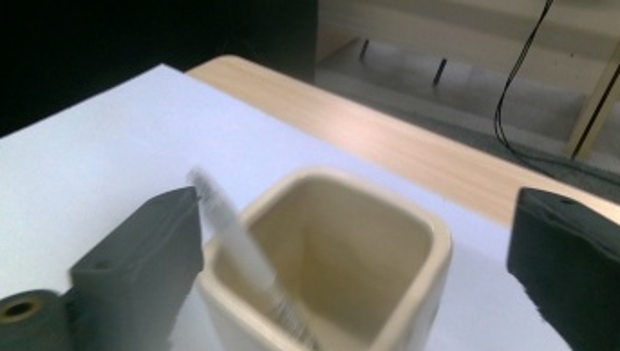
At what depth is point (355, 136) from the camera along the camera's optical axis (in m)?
0.41

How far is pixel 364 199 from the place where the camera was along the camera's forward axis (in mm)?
174

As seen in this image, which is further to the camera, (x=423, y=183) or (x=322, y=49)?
(x=322, y=49)

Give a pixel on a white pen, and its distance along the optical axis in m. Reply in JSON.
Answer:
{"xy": [237, 245], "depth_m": 0.156}

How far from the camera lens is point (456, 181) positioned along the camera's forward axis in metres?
0.36

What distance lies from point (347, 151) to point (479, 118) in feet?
4.22

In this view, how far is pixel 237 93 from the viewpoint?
494 mm

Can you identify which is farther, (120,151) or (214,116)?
(214,116)

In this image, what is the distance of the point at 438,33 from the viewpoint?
4.492 feet

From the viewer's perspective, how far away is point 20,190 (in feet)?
1.14

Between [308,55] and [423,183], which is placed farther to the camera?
[308,55]

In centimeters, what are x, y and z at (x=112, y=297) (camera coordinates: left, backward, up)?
(3.1, -6.3, -1.9)

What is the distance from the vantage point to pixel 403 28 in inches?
56.40

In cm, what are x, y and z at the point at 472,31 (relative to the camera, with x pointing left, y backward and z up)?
(-54.2, -129.7, 47.8)

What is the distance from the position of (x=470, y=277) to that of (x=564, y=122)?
1.50 metres

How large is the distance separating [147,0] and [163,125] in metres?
0.63

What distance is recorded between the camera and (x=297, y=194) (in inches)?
7.25

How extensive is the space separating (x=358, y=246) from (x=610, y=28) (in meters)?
1.28
